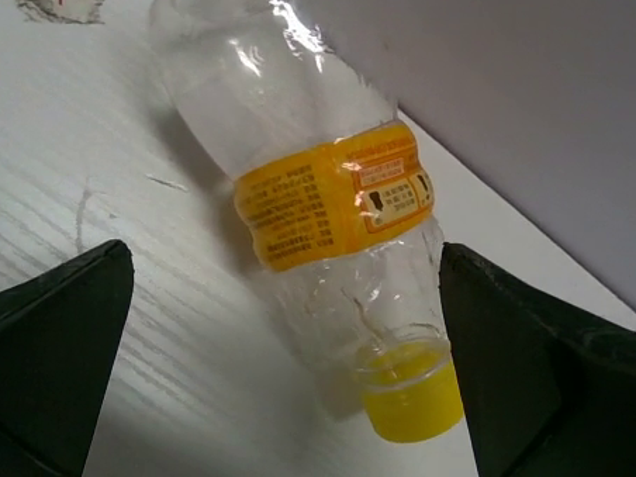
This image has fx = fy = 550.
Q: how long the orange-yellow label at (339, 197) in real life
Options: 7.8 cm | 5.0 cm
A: 5.0 cm
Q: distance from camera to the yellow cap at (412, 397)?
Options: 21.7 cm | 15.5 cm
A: 15.5 cm
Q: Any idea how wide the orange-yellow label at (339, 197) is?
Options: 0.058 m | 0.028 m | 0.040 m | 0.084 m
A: 0.028 m
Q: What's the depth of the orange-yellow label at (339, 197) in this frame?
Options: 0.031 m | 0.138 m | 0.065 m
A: 0.138 m
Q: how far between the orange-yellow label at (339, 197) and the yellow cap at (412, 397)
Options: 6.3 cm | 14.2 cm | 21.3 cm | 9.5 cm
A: 6.3 cm
